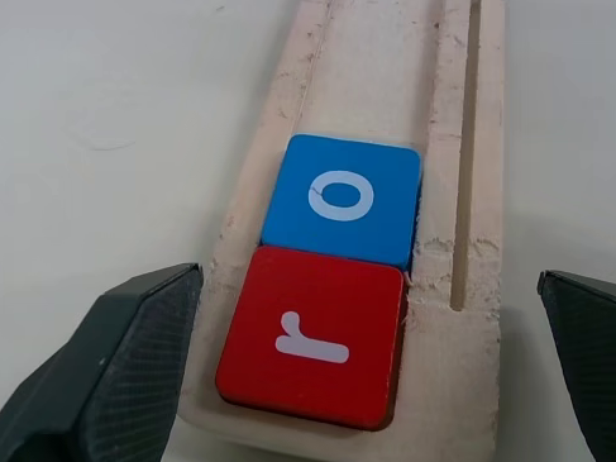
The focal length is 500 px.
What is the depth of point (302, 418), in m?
0.087
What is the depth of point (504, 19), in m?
0.144
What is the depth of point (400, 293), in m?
0.096
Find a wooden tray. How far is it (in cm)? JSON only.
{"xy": [392, 58], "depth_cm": 14.1}
